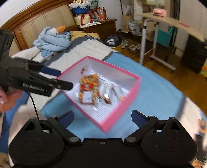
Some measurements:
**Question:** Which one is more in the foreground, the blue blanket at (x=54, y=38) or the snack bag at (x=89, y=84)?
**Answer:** snack bag

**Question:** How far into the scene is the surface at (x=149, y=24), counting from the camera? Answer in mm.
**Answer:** 993

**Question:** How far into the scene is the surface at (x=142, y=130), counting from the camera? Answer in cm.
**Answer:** 6.5

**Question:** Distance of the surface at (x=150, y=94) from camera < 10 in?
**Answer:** Nope.

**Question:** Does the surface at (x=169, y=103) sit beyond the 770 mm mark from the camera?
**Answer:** Nope.

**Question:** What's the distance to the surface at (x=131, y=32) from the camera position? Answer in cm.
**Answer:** 136.0

